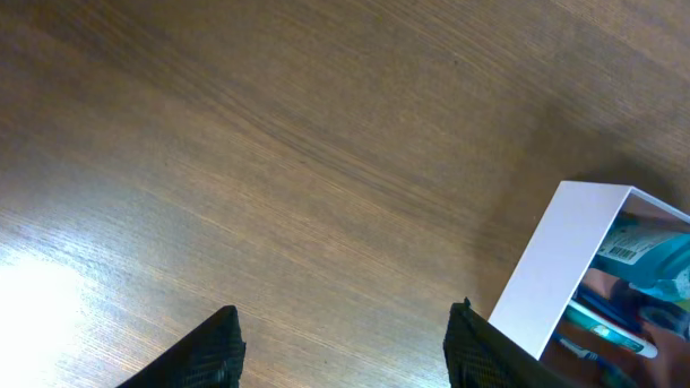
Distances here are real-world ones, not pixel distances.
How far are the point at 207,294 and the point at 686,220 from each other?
461 mm

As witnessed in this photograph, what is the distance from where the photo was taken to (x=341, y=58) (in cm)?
38.2

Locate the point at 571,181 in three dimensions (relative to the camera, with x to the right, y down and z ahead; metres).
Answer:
(0.243, -0.013, 0.390)

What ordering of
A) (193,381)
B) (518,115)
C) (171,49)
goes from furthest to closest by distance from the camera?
(518,115) > (171,49) > (193,381)

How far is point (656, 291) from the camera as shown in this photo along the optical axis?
29.4 centimetres

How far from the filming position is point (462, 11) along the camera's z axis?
0.386 meters

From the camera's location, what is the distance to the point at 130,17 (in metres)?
0.366

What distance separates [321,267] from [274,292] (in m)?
0.058

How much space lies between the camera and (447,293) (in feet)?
1.339

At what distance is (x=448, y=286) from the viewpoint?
1.337ft

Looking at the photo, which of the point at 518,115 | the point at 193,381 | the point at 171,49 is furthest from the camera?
the point at 518,115

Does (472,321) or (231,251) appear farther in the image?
(231,251)

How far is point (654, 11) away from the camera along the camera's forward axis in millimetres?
399

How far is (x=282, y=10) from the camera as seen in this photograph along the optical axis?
1.229ft

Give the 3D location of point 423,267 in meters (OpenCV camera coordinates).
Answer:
(0.087, 0.081, 0.404)

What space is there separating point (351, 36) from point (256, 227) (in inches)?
8.78

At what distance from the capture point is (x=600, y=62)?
1.309 feet

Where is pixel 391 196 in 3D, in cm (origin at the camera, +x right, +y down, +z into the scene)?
(5.1, 0.2, 39.6)

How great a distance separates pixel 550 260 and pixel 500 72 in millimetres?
203

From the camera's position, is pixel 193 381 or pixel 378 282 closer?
pixel 193 381

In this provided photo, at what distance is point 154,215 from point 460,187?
327mm

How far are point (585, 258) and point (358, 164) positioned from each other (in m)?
0.229
